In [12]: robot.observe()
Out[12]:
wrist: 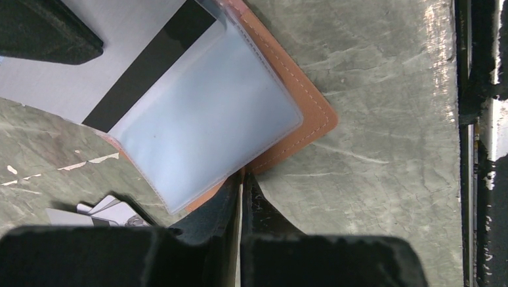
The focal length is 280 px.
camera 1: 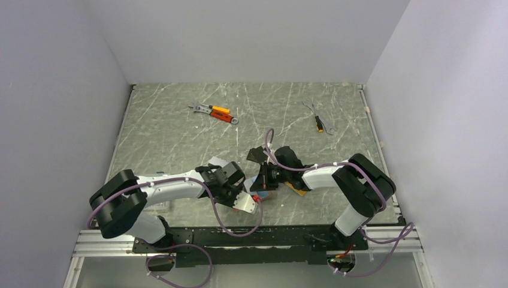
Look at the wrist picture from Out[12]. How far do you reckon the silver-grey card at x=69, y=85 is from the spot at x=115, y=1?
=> 4 cm
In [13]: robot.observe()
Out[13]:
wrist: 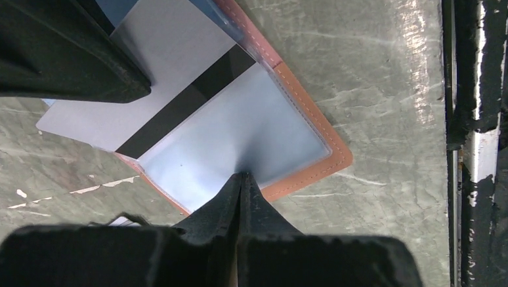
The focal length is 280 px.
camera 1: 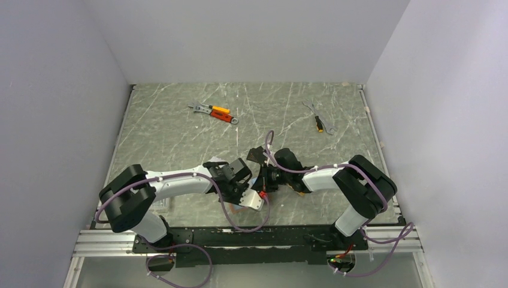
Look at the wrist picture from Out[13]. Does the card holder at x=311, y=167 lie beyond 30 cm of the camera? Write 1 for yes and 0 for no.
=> 0
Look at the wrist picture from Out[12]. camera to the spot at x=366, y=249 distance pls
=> 3 cm
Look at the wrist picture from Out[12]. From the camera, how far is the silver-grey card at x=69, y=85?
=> 11 cm
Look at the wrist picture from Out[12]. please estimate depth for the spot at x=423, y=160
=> 13 cm
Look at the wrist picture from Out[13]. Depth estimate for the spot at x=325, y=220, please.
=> 17 cm
